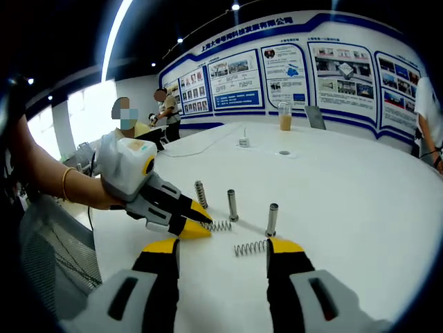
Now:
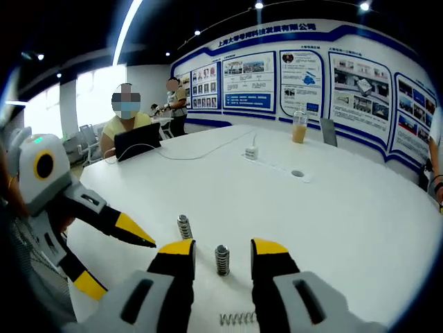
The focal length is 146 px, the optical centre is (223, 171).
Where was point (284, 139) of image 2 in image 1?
[273, 129]
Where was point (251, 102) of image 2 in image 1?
[240, 100]
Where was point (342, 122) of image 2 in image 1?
[329, 107]
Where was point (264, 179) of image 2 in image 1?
[255, 160]
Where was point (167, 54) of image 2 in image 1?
[153, 65]
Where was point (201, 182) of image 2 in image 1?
[205, 168]
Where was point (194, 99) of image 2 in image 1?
[185, 105]
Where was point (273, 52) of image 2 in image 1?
[255, 50]
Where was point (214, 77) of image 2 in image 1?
[201, 81]
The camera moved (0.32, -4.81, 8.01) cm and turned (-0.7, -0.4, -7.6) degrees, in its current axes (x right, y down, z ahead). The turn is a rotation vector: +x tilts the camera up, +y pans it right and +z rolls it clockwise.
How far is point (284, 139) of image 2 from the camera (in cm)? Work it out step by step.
Same point in image 1: (273, 129)
Lens distortion: small
Without the rotation = (273, 129) rotated by (0.7, 0.4, 7.6) degrees = (280, 134)
Parallax in y = 134 - 139 = -5 px, too small to triangulate
Depth: about 76.4 cm
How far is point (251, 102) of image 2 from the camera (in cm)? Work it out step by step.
Same point in image 1: (240, 100)
Lens distortion: too large to triangulate
Depth: about 229.2 cm
